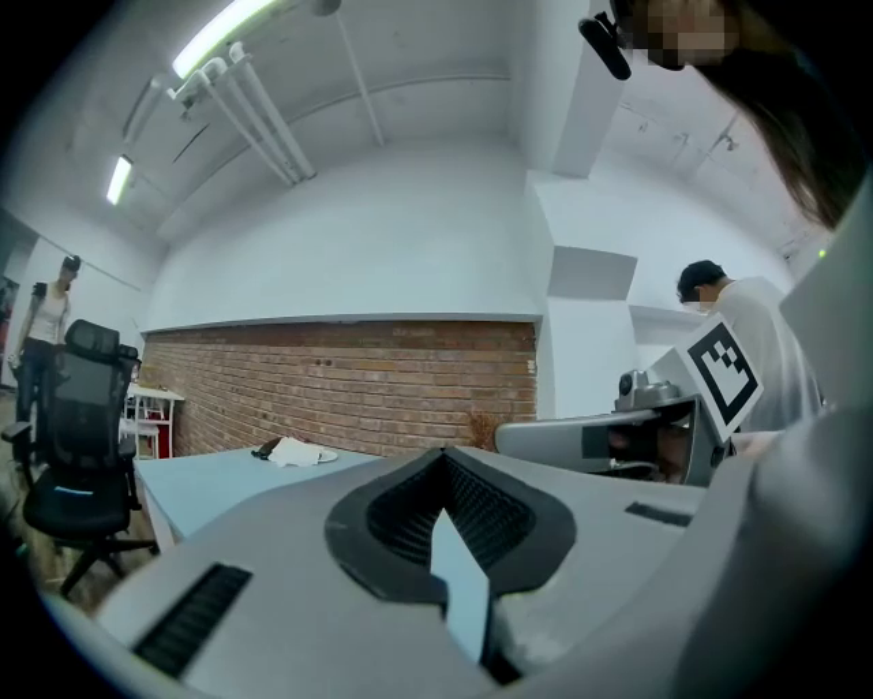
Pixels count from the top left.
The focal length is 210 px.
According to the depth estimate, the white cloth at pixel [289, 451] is 665 mm from the camera.
